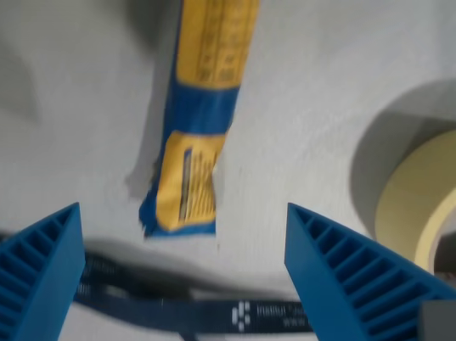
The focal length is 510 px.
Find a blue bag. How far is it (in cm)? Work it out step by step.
Position in the image: (197, 127)
Opposite edges: (165, 111), (229, 123)
Apparent size = √((229 - 165)² + (123 - 111)²) = 65 px
Real size ≈ 3.0 cm
Distance from the camera = focal length × real size / apparent size = 510 × 3.0 / 65 = 23.5 cm
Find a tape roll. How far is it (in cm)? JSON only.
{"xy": [419, 216], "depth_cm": 24.0}
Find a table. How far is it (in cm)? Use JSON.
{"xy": [23, 102], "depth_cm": 25.5}
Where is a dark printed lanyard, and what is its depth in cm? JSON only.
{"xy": [201, 313], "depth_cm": 28.6}
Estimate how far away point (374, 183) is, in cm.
27.7
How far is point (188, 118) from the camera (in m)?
0.226
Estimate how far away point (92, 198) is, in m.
0.276
